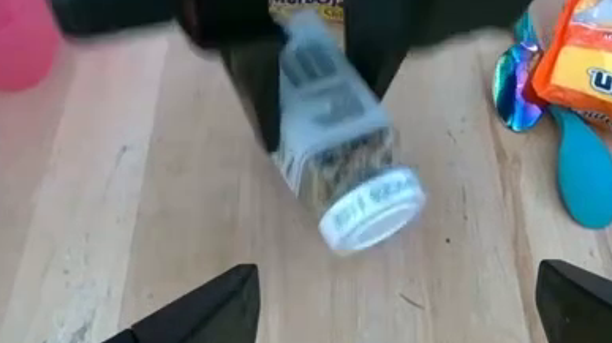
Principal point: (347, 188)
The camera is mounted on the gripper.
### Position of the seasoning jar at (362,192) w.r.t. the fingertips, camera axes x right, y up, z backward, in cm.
[-0.4, 1.8, -8.1]

